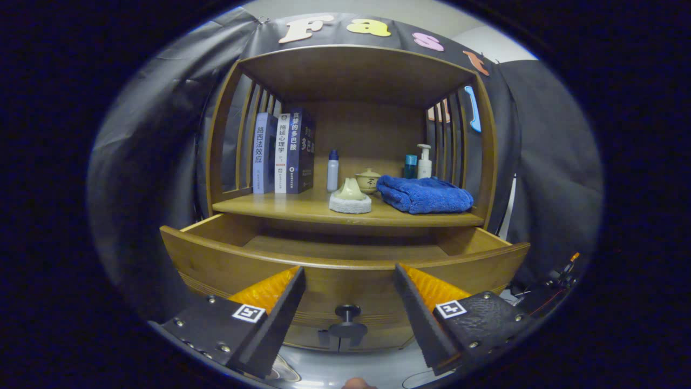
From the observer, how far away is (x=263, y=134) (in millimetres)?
383

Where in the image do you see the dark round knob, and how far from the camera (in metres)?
[347, 312], 0.139 metres

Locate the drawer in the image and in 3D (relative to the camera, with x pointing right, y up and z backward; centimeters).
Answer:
(227, 265), at (-12.8, -7.6, -14.0)

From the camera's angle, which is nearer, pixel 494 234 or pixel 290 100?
pixel 290 100

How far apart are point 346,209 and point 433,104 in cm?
51.5

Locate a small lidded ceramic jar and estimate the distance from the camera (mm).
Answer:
(368, 180), 477 mm

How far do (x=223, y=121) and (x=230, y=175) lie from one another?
36.4 cm

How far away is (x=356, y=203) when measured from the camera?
0.286 meters

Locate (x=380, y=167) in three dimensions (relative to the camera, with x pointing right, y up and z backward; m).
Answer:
(0.103, 0.135, -0.587)

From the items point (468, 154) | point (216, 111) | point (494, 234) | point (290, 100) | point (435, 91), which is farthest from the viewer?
point (494, 234)

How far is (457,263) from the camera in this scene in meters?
0.142

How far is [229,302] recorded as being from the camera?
0.212ft

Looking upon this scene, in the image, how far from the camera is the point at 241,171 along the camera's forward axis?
0.363 metres

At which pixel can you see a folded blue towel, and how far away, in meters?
(424, 195), 0.286 meters

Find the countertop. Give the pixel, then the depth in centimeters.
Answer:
[280, 205], 30.8 centimeters

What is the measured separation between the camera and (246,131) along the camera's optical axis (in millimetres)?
372

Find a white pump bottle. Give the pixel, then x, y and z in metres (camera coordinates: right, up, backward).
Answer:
[424, 160], at (0.226, 0.143, -0.491)

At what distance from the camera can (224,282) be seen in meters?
0.145

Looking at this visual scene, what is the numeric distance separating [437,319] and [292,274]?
111mm

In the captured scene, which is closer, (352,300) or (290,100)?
(352,300)

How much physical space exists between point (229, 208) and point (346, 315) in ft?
0.891

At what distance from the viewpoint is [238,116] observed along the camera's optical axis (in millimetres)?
513

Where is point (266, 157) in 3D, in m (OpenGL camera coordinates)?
(-0.214, 0.131, -0.408)
